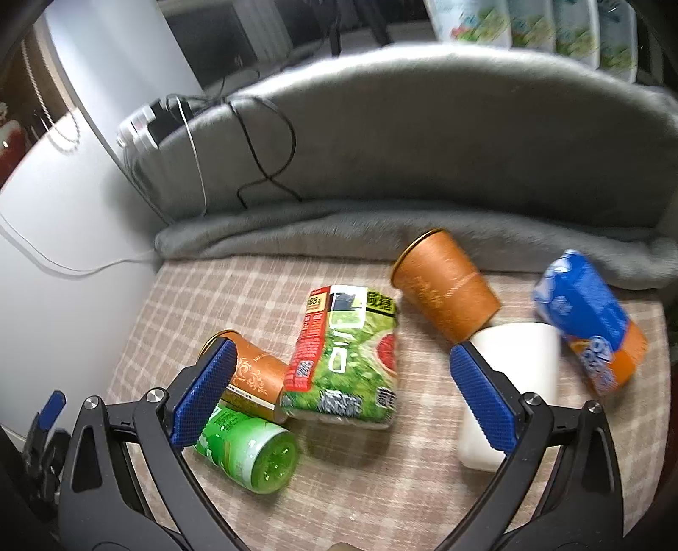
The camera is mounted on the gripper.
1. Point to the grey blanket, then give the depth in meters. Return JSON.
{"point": [423, 148], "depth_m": 0.207}
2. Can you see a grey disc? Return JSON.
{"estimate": false}
